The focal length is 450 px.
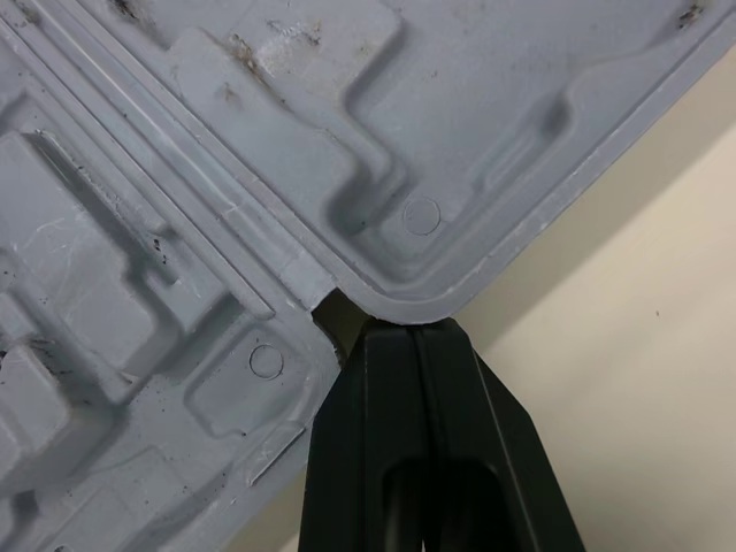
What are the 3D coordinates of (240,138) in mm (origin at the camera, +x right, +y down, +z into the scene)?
(-27, -31, 96)

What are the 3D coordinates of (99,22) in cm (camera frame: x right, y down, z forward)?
(-6.4, -6.2, 10.5)

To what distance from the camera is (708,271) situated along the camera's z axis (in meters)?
0.09

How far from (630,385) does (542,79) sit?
2.68 inches

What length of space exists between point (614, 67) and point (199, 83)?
0.09 m

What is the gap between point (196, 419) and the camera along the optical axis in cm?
10.1

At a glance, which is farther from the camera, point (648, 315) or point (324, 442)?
point (648, 315)

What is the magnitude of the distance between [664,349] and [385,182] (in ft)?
0.23

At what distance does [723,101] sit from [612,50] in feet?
0.09

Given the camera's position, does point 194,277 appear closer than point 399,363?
No

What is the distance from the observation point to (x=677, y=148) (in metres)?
0.09

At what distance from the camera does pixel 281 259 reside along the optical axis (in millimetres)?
87

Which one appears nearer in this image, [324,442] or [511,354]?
[324,442]

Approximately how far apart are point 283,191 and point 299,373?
0.129 feet

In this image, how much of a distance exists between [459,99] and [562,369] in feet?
0.21

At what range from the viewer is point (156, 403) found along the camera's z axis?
102 mm

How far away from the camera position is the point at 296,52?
0.342ft

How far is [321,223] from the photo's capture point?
0.09 metres

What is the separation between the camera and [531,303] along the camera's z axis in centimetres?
9.7

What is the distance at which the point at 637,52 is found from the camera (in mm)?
90

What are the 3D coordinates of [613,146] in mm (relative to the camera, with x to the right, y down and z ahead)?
(44, -24, 79)
